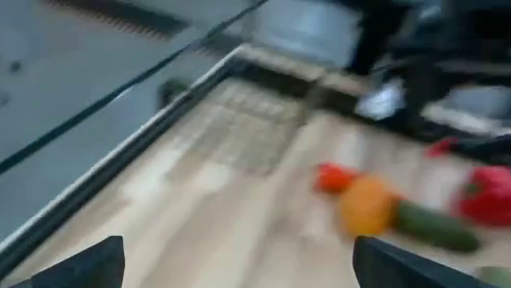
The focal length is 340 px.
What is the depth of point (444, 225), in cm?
44.7
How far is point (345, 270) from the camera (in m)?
0.417
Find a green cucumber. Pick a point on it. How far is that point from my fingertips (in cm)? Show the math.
Where the fingertips would meet: pixel (241, 250), depth ≈ 11.0 cm
Green cucumber: pixel (440, 230), depth ≈ 44.7 cm
Forward = object depth - fingertip depth = 44.7 - 11.0 = 33.7 cm
Right of the fingertips ≈ 29.7 cm
Down from the fingertips ≈ 3.3 cm
Total distance = √(forward² + right² + down²) = √(33.7² + 29.7² + 3.3²) = 45.0 cm
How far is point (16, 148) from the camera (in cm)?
174.2
